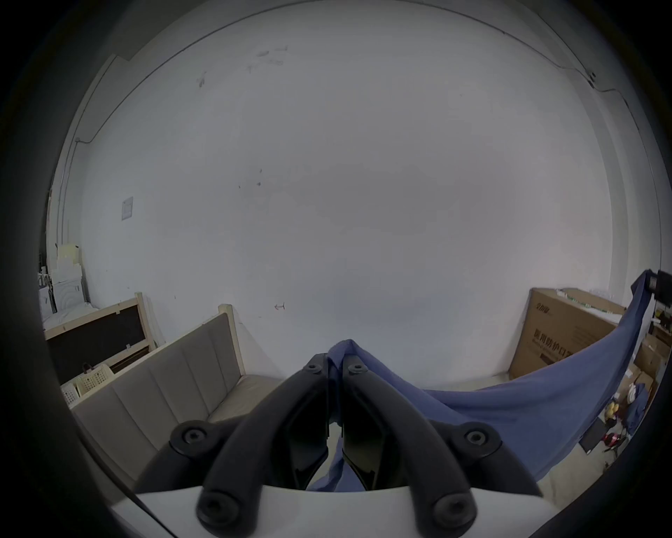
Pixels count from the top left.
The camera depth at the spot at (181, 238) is 87.1 cm.
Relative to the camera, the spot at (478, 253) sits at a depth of 71.4 cm.
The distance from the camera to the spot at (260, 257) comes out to 83.2 cm.
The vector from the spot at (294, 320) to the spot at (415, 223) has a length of 65.7 cm.
